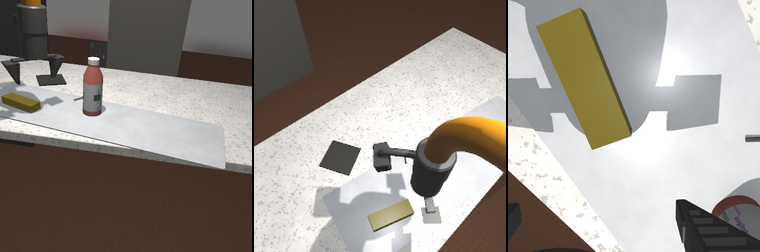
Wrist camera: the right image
Operator: Along the viewing direction, how far away is the block near <585, 78> in cm? Use a full sentence.
Robot: The camera's distance to the block near <585, 78> comes out to 19.0 cm.
Operator: How far away does the spot at pixel <741, 72> sit from the point where this was shot in cm? Use a full sentence.
Robot: Along the camera's viewing axis, the spot at pixel <741, 72> is 20.7 cm out.
Operator: depth of the spot at pixel <704, 35>
(in cm) Use a full sentence.
Robot: The spot at pixel <704, 35> has a depth from the camera of 20.0 cm.
Operator: Which of the spot at pixel <565, 74> and the spot at pixel <635, 155> is the camera farther from? Use a full sentence.
Robot: Comparing the spot at pixel <565, 74> with the spot at pixel <635, 155>, the object at greater depth is the spot at pixel <635, 155>.
Operator: which is nearer, the spot at pixel <588, 47> or the spot at pixel <678, 195>
Use a full sentence.
Robot: Of the spot at pixel <588, 47> and the spot at pixel <678, 195>, the lower depth value goes to the spot at pixel <588, 47>.
